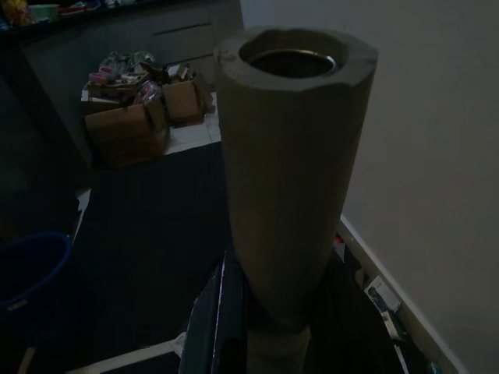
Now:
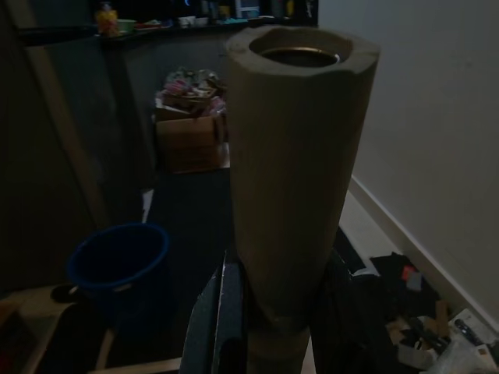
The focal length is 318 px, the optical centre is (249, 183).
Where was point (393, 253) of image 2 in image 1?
hidden
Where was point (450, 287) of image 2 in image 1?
[366, 255]
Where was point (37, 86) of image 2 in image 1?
out of view
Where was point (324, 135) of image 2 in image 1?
on the gripper
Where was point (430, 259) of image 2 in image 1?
[350, 228]
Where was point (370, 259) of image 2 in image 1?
hidden
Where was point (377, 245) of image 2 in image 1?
hidden
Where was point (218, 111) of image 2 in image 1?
[150, 97]
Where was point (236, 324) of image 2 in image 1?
on the gripper
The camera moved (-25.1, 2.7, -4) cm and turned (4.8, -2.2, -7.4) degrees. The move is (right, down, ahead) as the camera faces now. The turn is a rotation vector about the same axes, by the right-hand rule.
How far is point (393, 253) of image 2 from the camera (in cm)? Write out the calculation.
Match in image 1: hidden, so can't triangulate
Depth ≈ 117.7 cm
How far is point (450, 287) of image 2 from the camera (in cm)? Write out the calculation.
Match in image 1: (366, 255)
Lens distortion: small
Corrected for the turn = (366, 255) rotated by (-4.8, 2.2, 7.4) degrees = (371, 301)
Shift in x = 371 - 450 = -79 px
Pixels from centre = 371 - 249 = 122 px
Depth = (focal length × move right - pixels from centre × move ahead) / shift = (318 × (-25.1) - 122 × (-4)) / (-79) = (-7981.8 - (-488)) / (-79) = -7493.8 / (-79) = 94.9 cm
